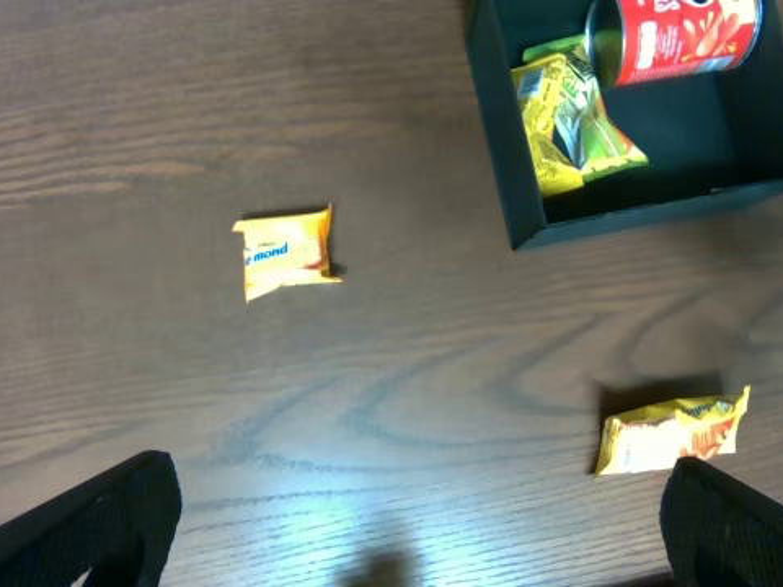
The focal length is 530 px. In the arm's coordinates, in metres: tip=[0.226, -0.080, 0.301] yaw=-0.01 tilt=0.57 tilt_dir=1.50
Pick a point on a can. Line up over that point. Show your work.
Can: pixel (658, 39)
Going straight down, the gripper lands at: (396, 385)
Error right in the picture ≈ 0.178 m
Error up in the picture ≈ 0.244 m
Picture right, in the arm's axes = (cos(yaw), sin(yaw)) = (cos(-0.01), sin(-0.01)) = (1.000, -0.010)
Picture up, in the arm's axes = (-sin(yaw), cos(yaw)) = (0.010, 1.000)
Move = error right × picture right + error up × picture up = 0.178 × (1.000, -0.010) + 0.244 × (0.010, 1.000) = (0.180, 0.242) m
New position = tip + move = (0.226, -0.080) + (0.180, 0.242) = (0.406, 0.162) m
Distance to move = √(0.180² + 0.242²) = 0.302 m
Already lined up (within 0.02 m)? 0.302 ≥ 0.02, so no
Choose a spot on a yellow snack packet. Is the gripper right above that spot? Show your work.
Yellow snack packet: pixel (287, 255)
Going straight down, the gripper lands at: (396, 385)
Error right in the picture ≈ -0.080 m
Error up in the picture ≈ 0.094 m
Picture right, in the arm's axes = (cos(yaw), sin(yaw)) = (cos(-0.01), sin(-0.01)) = (1.000, -0.010)
Picture up, in the arm's axes = (-sin(yaw), cos(yaw)) = (0.010, 1.000)
Move = error right × picture right + error up × picture up = -0.080 × (1.000, -0.010) + 0.094 × (0.010, 1.000) = (-0.079, 0.095) m
New position = tip + move = (0.226, -0.080) + (-0.079, 0.095) = (0.147, 0.015) m
Distance to move = √((-0.079)² + 0.095²) = 0.124 m
Lined up (within 0.02 m)? 0.124 ≥ 0.02, so no
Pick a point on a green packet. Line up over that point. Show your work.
Green packet: pixel (599, 149)
Going straight down, the gripper lands at: (396, 385)
Error right in the picture ≈ 0.145 m
Error up in the picture ≈ 0.175 m
Picture right, in the arm's axes = (cos(yaw), sin(yaw)) = (cos(-0.01), sin(-0.01)) = (1.000, -0.010)
Picture up, in the arm's axes = (-sin(yaw), cos(yaw)) = (0.010, 1.000)
Move = error right × picture right + error up × picture up = 0.145 × (1.000, -0.010) + 0.175 × (0.010, 1.000) = (0.147, 0.174) m
New position = tip + move = (0.226, -0.080) + (0.147, 0.174) = (0.373, 0.094) m
Distance to move = √(0.147² + 0.174²) = 0.228 m
Already lined up (within 0.02 m)? 0.228 ≥ 0.02, so no
